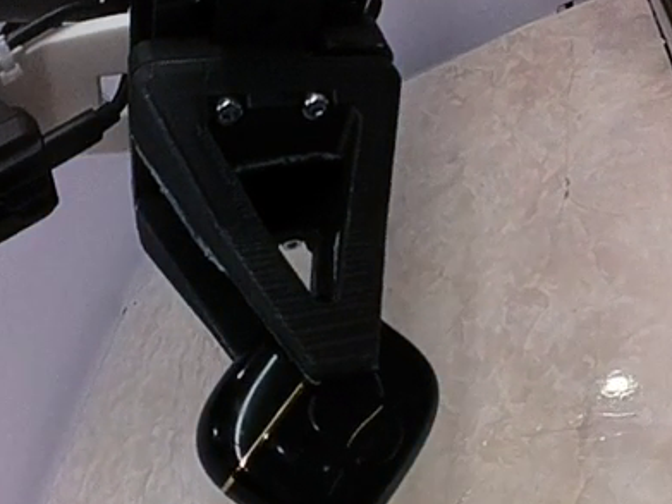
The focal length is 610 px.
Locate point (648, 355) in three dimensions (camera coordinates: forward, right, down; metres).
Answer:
(0.287, 0.164, 0.053)

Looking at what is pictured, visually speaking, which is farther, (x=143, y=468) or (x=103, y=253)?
(x=103, y=253)

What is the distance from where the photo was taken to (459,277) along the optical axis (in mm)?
417

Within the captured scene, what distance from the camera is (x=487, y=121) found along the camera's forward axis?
1.672ft

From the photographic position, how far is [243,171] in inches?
5.81

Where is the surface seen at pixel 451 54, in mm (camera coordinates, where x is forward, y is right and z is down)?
(700, 138, -239)

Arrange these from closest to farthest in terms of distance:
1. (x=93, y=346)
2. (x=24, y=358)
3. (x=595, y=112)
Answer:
1. (x=595, y=112)
2. (x=24, y=358)
3. (x=93, y=346)

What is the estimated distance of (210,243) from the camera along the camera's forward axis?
130 mm

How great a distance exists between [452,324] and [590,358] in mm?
106

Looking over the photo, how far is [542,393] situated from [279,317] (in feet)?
0.792

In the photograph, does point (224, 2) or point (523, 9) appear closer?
point (224, 2)

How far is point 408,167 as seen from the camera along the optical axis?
0.544 meters

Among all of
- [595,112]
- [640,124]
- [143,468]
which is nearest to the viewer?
[640,124]

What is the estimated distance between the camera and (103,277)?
828mm

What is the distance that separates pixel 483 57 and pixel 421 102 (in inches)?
3.09

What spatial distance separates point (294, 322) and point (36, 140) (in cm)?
8.0

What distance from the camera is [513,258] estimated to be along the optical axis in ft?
1.298

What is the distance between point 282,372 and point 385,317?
1.055 feet

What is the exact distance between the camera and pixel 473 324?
0.384 metres

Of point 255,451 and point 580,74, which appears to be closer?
point 255,451

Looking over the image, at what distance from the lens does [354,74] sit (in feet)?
0.478

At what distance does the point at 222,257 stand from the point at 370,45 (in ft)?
0.218

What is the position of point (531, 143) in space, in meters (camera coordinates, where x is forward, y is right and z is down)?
(0.453, 0.152, -0.085)
